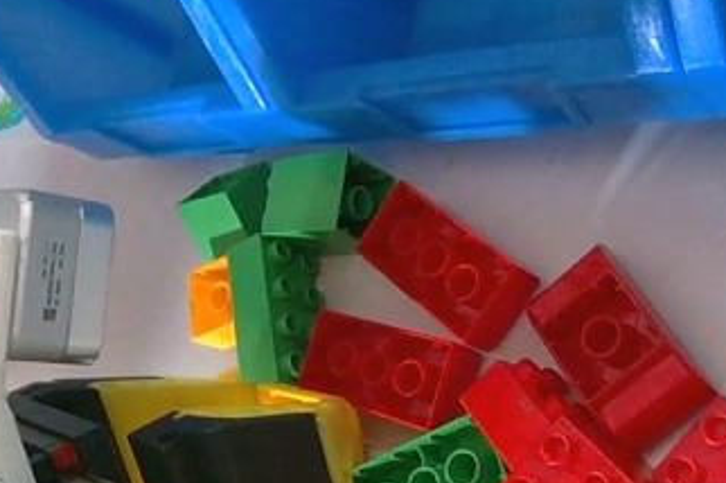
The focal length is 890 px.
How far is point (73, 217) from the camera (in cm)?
22.3
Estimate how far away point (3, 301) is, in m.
0.213
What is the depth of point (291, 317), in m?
0.343
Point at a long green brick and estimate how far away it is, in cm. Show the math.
Location: (271, 271)
Opposite edges: (236, 311), (322, 306)
Apparent size = √((322 − 236)² + (311 − 306)²) = 86 px
Actual size ≈ 3.4 cm
Distance = focal length × actual size ÷ apparent size = 890 × 3.4 ÷ 86 = 35.2 cm
